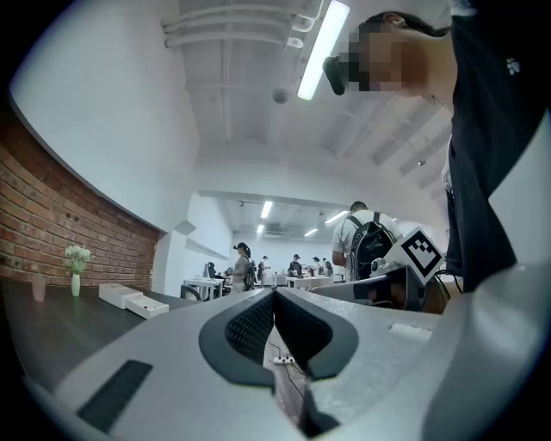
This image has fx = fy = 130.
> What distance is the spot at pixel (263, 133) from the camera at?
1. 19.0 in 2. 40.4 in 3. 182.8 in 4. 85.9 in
4.
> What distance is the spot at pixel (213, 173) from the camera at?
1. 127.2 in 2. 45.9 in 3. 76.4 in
3.
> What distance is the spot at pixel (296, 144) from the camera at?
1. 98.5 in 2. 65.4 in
1.
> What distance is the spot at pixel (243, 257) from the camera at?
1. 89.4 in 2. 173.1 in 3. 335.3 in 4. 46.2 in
1.
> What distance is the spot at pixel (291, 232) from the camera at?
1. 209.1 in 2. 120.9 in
1.
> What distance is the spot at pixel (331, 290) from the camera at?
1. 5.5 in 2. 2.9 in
1.
